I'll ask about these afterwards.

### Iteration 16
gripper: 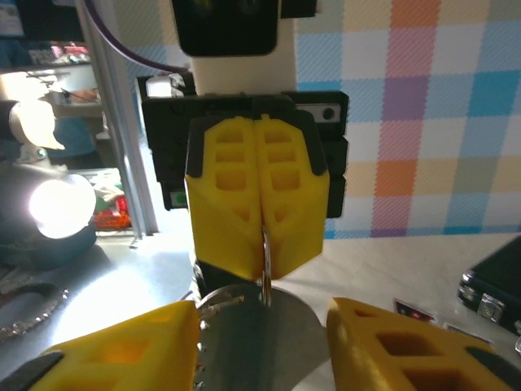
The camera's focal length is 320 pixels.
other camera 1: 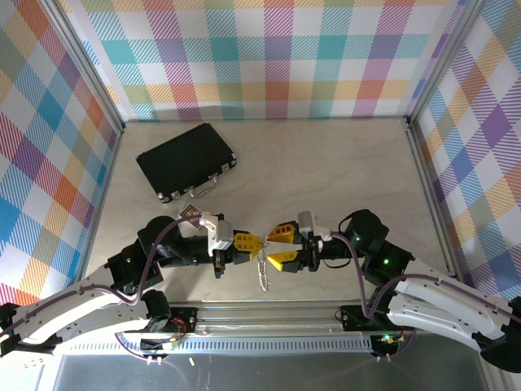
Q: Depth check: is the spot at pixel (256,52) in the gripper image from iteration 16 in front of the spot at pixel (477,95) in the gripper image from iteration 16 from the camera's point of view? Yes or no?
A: Yes.

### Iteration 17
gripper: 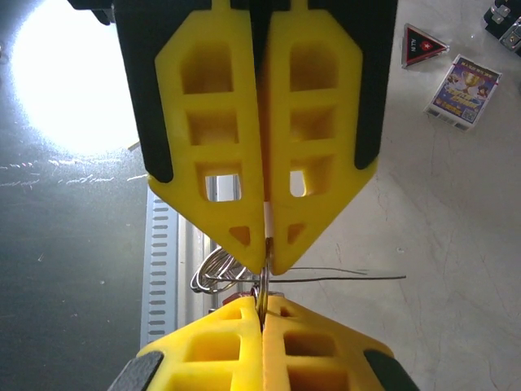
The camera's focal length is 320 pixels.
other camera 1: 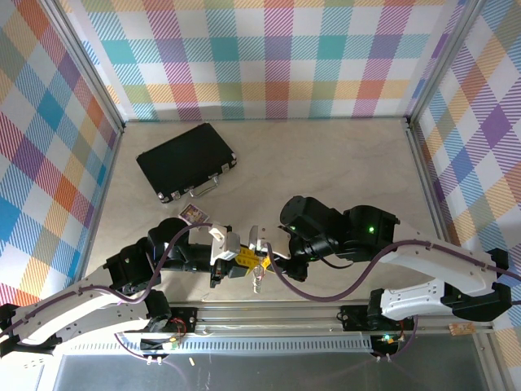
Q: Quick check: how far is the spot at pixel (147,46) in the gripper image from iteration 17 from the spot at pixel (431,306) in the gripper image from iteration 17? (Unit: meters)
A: 0.390m.
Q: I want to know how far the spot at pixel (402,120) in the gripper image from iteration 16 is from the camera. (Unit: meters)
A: 0.667m.
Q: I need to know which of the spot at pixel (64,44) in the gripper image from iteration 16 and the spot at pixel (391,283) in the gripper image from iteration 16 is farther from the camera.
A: The spot at pixel (64,44) in the gripper image from iteration 16.
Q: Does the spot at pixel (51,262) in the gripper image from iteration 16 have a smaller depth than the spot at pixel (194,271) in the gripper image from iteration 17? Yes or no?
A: No.
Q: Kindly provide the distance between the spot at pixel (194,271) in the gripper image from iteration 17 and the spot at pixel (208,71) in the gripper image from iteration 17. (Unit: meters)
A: 0.331m.
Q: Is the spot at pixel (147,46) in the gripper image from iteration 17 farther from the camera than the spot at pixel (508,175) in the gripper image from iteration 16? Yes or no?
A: No.
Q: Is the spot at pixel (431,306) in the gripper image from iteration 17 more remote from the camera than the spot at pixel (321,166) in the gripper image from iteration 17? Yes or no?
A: Yes.
